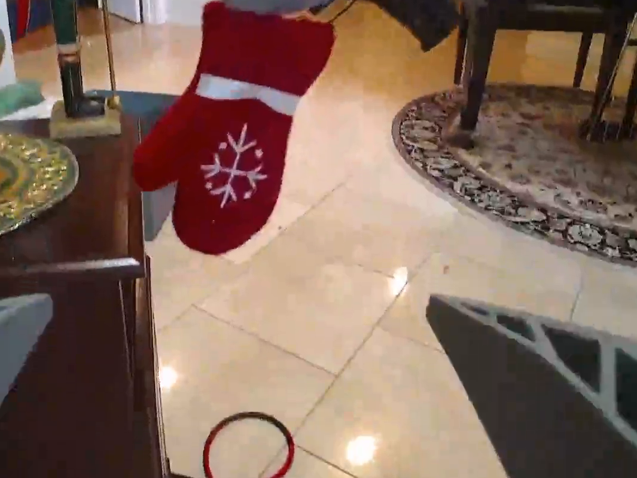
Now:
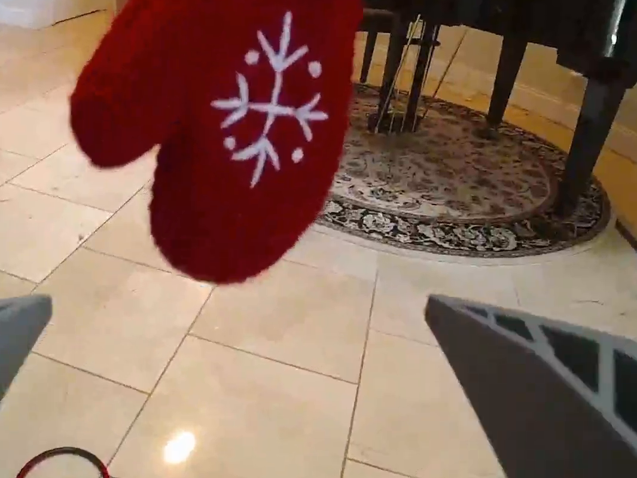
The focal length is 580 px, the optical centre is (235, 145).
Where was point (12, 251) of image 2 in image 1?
hidden
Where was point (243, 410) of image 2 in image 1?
[427, 403]
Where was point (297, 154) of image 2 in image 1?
moved
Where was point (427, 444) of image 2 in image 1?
hidden
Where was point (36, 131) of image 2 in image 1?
hidden
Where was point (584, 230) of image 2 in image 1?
out of view
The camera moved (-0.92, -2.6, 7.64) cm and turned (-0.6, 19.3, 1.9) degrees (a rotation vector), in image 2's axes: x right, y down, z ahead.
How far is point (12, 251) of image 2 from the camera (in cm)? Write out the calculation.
Same point in image 1: hidden, so can't triangulate
Depth by eye ≈ 152.8 cm
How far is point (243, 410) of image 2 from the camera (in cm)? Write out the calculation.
Same point in image 1: (427, 403)
Lens distortion: too large to triangulate
Depth by eye ≈ 113.9 cm
